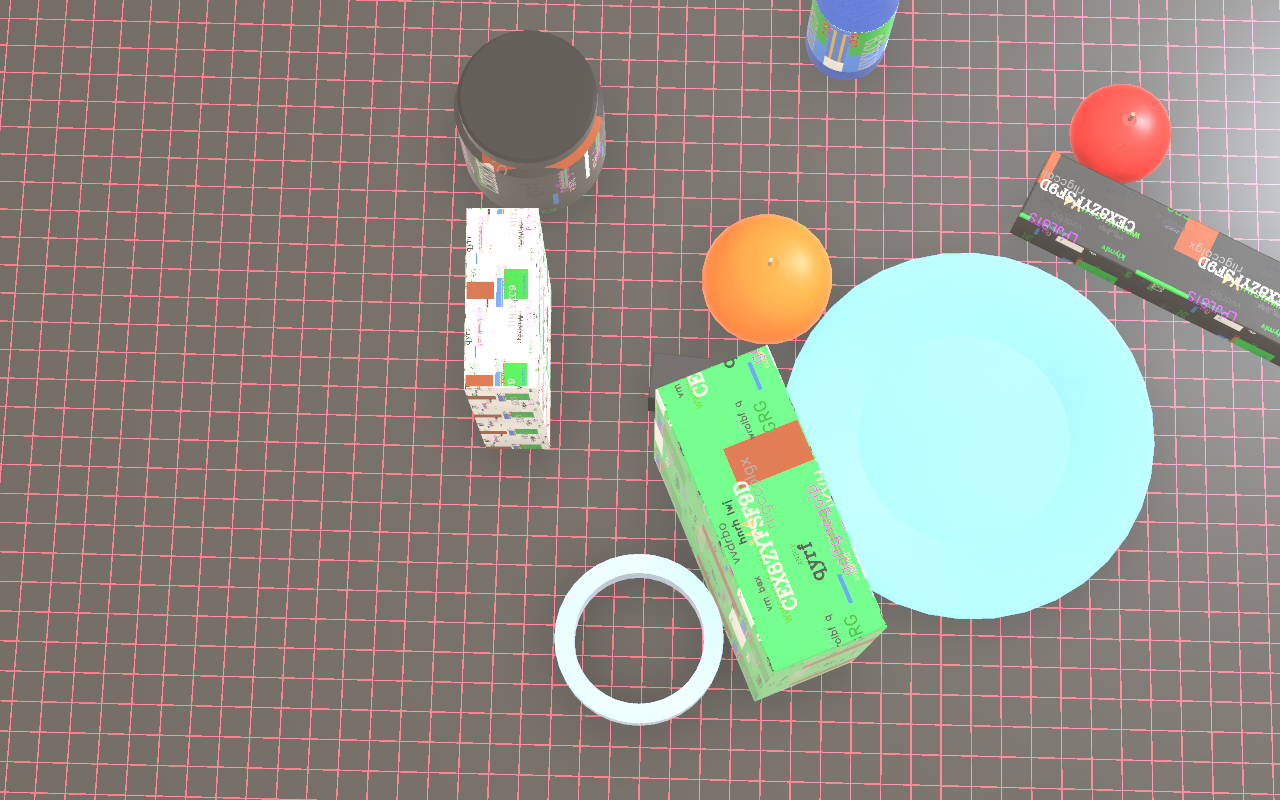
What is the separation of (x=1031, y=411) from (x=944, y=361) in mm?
60

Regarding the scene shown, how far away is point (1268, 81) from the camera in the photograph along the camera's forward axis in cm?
144.2

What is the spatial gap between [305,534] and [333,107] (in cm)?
26.7

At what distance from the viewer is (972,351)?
1.404 meters

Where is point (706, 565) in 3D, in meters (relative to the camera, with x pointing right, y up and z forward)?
(0.038, -0.094, 1.321)

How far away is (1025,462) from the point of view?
139.1 centimetres

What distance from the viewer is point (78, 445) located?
139.8cm

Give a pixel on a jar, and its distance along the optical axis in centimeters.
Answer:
(531, 121), 133.1 centimeters

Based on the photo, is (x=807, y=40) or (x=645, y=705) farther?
(x=807, y=40)

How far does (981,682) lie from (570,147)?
1.295ft

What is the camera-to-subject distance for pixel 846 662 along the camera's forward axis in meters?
1.353

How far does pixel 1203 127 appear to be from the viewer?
56.54 inches

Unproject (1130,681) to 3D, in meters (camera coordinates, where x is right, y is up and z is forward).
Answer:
(0.289, -0.166, 1.369)

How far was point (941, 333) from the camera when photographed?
1.406 metres

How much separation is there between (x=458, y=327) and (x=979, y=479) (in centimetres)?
32.7

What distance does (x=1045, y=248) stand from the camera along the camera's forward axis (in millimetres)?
1417
